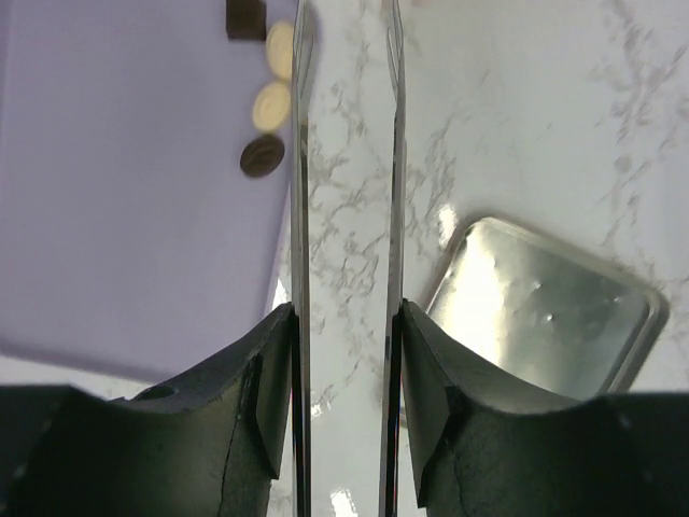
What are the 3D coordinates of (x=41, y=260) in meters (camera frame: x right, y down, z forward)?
(-0.237, 0.000, 0.320)

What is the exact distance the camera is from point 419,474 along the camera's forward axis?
4.23 inches

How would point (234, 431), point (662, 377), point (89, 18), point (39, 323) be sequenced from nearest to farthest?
1. point (234, 431)
2. point (89, 18)
3. point (39, 323)
4. point (662, 377)

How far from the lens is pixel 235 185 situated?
0.316m

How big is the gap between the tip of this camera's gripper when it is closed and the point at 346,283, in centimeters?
18.5

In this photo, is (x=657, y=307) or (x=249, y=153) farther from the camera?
(x=657, y=307)

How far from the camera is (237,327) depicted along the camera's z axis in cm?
33.4

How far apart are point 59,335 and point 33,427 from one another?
1.191 ft

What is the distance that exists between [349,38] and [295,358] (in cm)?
25.7

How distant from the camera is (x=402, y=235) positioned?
12.92 inches

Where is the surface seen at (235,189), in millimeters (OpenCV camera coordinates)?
(-86, -53, 316)

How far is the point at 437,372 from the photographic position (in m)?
0.087

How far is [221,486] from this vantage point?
0.067 meters

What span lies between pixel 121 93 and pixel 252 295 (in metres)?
0.176

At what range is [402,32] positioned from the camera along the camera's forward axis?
30.6cm

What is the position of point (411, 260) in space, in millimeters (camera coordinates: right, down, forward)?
(48, 0, 333)

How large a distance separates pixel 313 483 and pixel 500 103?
345 millimetres

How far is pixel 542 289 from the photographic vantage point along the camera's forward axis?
338mm

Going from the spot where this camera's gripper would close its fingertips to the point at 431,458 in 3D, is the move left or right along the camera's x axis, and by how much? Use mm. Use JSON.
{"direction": "right", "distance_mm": 19}

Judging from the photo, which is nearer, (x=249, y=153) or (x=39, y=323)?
(x=249, y=153)

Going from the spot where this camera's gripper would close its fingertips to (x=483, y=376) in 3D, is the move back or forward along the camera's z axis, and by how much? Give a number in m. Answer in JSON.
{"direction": "back", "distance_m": 0.065}

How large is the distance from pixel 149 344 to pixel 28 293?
0.324ft

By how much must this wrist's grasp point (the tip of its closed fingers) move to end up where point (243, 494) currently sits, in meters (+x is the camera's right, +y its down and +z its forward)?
(-0.018, 0.025, -0.072)

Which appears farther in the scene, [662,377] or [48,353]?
[662,377]

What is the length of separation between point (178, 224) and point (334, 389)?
0.591 feet

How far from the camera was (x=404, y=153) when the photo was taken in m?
0.319

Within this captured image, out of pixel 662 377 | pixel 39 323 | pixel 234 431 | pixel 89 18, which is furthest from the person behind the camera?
pixel 662 377
